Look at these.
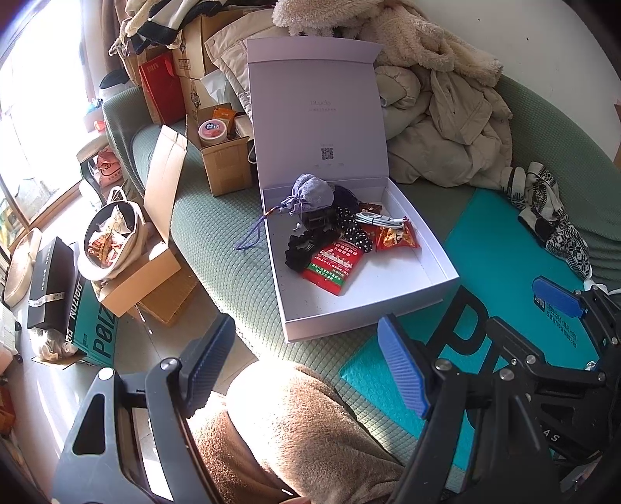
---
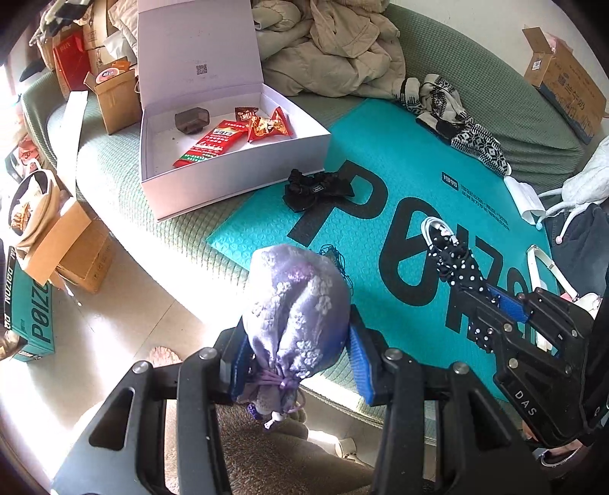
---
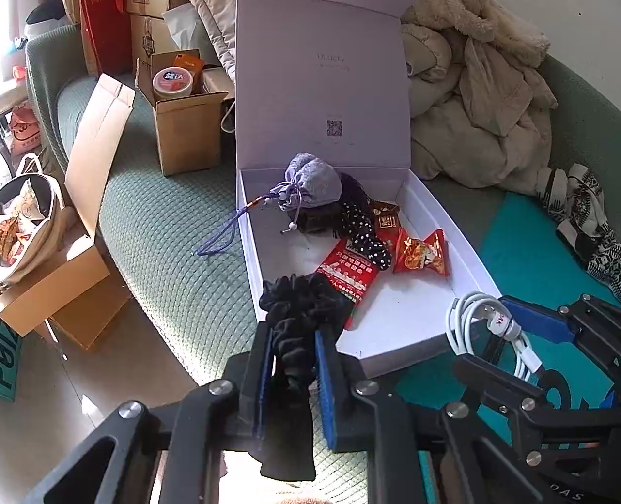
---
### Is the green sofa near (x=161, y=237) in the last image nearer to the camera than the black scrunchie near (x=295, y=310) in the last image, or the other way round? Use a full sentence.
Comparing how far the black scrunchie near (x=295, y=310) in the last image and the green sofa near (x=161, y=237) in the last image are from the camera, the nearer is the black scrunchie.

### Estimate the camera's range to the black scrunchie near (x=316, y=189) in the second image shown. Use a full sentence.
From where the picture was taken, the black scrunchie near (x=316, y=189) in the second image shown is about 0.27 metres away.

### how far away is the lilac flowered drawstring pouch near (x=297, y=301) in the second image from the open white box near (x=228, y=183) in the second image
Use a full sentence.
Going straight from the open white box near (x=228, y=183) in the second image to the lilac flowered drawstring pouch near (x=297, y=301) in the second image covers 0.20 metres.

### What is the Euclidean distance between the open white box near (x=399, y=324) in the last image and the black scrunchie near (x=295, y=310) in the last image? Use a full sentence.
A straight line from the open white box near (x=399, y=324) in the last image to the black scrunchie near (x=295, y=310) in the last image would be 0.20 metres long.

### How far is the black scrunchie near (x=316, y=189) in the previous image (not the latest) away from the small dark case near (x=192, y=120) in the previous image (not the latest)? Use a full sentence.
In the real scene, the black scrunchie near (x=316, y=189) in the previous image (not the latest) and the small dark case near (x=192, y=120) in the previous image (not the latest) are separated by 0.24 metres, point to point.

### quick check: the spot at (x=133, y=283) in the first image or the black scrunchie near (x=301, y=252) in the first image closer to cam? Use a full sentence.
Of the black scrunchie near (x=301, y=252) in the first image and the spot at (x=133, y=283) in the first image, the one nearer the lens is the black scrunchie near (x=301, y=252) in the first image.

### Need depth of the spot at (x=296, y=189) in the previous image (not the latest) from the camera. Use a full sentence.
From where the picture was taken, the spot at (x=296, y=189) in the previous image (not the latest) is about 0.26 metres away.

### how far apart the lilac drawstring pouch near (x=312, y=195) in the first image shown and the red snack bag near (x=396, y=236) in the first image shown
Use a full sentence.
The 3D distance between the lilac drawstring pouch near (x=312, y=195) in the first image shown and the red snack bag near (x=396, y=236) in the first image shown comes to 0.14 metres.

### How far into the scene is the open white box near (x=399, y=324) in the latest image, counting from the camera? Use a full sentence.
Looking through the camera, the open white box near (x=399, y=324) in the latest image is about 0.28 metres away.

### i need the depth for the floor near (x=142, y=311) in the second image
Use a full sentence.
The floor near (x=142, y=311) in the second image appears at a camera distance of 0.56 metres.

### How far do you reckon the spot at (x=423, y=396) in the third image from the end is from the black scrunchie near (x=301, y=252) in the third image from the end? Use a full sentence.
The spot at (x=423, y=396) in the third image from the end and the black scrunchie near (x=301, y=252) in the third image from the end sit about 0.29 metres from each other.

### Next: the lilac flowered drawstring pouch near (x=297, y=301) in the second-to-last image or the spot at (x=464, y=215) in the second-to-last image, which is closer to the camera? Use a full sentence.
Comparing the lilac flowered drawstring pouch near (x=297, y=301) in the second-to-last image and the spot at (x=464, y=215) in the second-to-last image, the smaller distance from the camera belongs to the lilac flowered drawstring pouch near (x=297, y=301) in the second-to-last image.

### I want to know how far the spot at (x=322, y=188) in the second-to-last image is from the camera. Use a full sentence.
Relative to the camera, the spot at (x=322, y=188) in the second-to-last image sits at a depth of 0.27 metres.

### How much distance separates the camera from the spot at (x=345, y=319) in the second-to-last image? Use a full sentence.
The distance between the lens and the spot at (x=345, y=319) in the second-to-last image is 0.10 metres.

